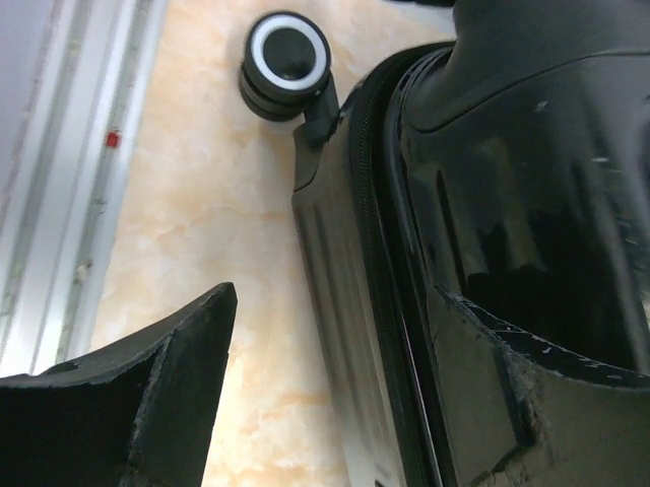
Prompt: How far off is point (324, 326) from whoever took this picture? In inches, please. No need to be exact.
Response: approx. 10 inches

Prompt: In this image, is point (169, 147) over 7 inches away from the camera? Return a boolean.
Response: true

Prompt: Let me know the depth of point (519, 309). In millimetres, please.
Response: approx. 128 millimetres

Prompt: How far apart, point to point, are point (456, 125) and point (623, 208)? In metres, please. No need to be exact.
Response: approx. 0.06 metres

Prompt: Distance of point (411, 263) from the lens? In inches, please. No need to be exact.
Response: approx. 7 inches

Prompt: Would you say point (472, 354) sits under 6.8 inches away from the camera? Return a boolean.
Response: true

